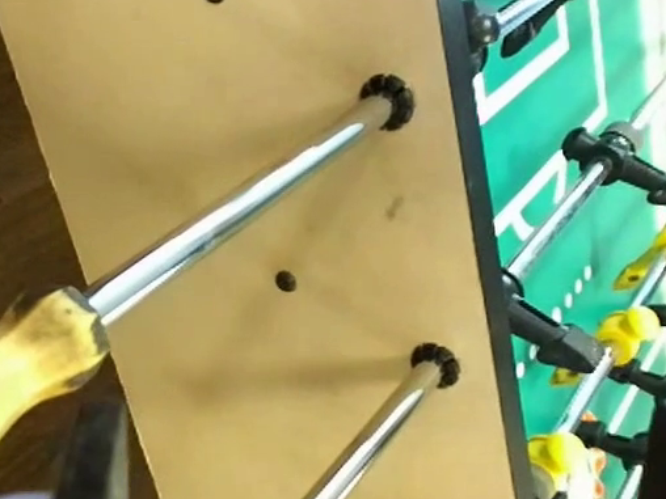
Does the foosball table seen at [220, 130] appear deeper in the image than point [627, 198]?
No

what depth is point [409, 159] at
It's 0.501 metres away.

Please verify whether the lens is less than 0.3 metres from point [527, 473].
No

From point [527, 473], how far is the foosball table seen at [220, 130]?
That's roughly 0.269 metres.

